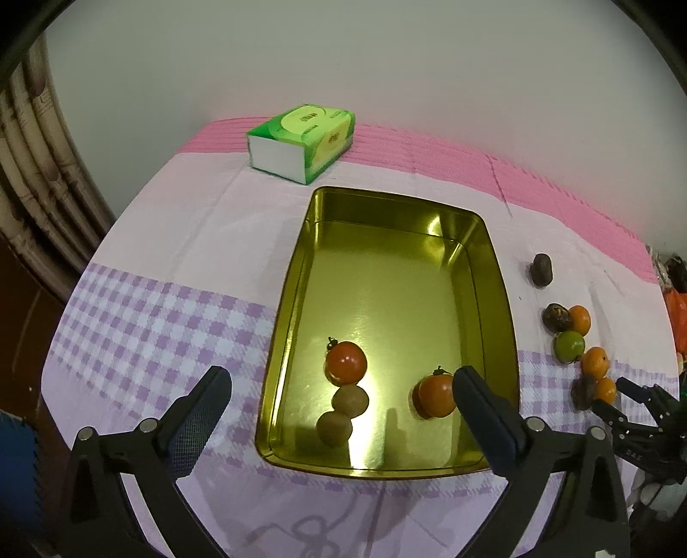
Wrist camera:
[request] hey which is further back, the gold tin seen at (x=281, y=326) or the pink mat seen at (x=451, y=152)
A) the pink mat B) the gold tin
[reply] A
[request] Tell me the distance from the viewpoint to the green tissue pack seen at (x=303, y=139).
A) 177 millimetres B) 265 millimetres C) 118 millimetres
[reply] B
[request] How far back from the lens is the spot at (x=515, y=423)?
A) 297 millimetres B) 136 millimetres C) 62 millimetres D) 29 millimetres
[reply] C
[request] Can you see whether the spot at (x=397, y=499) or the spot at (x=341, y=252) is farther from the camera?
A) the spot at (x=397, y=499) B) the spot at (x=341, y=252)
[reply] B
